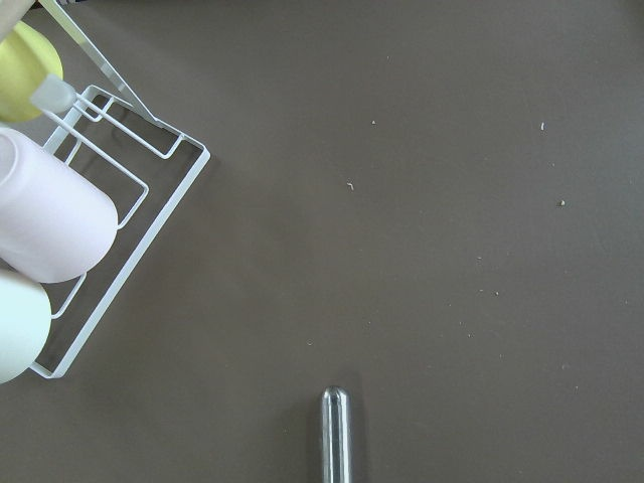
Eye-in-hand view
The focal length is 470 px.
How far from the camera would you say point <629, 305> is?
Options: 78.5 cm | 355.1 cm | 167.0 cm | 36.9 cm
36.9 cm
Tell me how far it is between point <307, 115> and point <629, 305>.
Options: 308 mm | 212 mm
308 mm
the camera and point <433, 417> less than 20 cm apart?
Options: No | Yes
No
